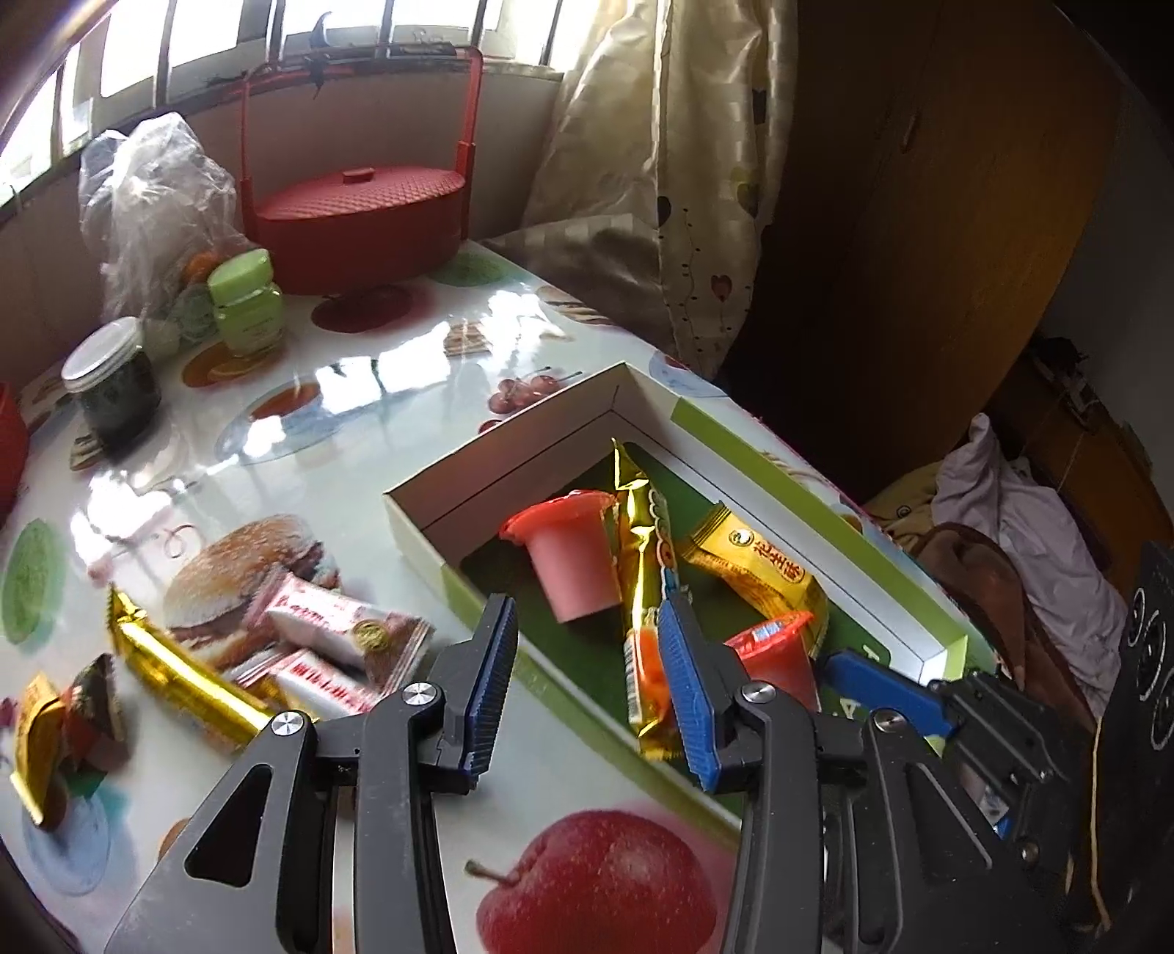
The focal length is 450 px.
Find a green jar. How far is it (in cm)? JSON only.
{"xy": [246, 305], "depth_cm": 22.6}
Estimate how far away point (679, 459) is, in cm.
24.7
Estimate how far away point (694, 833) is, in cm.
12.9
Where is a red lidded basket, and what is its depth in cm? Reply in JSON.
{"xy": [360, 213], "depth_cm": 27.1}
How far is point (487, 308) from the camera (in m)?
0.322
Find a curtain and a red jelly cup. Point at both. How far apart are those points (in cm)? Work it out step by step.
Curtain: at (661, 169), depth ≈ 48.5 cm
Red jelly cup: at (573, 558), depth ≈ 16.1 cm
Offset across the image ≈ 46.9 cm
Depth offset = 48.5 - 16.1 = 32.4 cm
Distance = √(offset across the image² + depth offset²) = √(46.9² + 32.4²) = 57.0 cm
